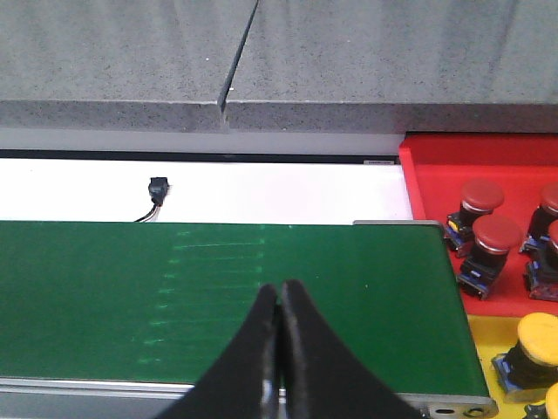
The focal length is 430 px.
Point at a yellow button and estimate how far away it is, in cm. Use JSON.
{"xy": [537, 327], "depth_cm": 29.9}
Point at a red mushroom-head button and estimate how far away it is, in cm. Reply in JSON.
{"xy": [483, 194], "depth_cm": 39.6}
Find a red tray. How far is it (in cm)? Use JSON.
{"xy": [438, 161], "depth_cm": 54.2}
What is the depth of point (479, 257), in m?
0.38
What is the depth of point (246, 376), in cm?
7.3
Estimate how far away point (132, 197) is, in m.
0.53
